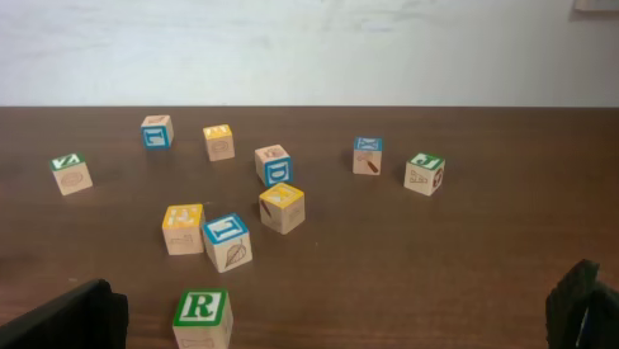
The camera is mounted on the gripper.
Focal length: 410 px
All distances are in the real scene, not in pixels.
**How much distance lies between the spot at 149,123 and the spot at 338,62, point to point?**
roughly 27.2 centimeters

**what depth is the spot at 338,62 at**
roughly 59.2 centimeters

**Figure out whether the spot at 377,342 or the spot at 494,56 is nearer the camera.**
the spot at 377,342

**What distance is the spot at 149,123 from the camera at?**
roughly 51.1 centimeters

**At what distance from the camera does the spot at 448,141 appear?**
roughly 52.0 centimeters

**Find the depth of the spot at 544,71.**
roughly 58.7 centimeters

